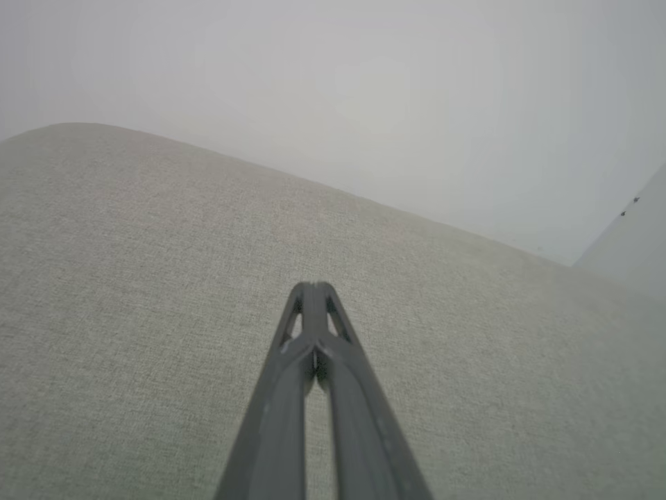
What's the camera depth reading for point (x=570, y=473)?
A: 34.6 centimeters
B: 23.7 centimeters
B
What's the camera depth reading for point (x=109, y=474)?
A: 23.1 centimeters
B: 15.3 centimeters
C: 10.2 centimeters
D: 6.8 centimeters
B
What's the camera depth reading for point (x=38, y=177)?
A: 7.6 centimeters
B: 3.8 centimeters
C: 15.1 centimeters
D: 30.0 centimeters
D
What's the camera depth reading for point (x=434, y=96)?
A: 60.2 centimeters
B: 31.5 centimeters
A
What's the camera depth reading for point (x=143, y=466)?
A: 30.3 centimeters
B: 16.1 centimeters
B
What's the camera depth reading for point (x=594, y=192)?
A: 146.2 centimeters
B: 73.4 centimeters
B
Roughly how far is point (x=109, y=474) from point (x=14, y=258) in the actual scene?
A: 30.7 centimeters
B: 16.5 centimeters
B
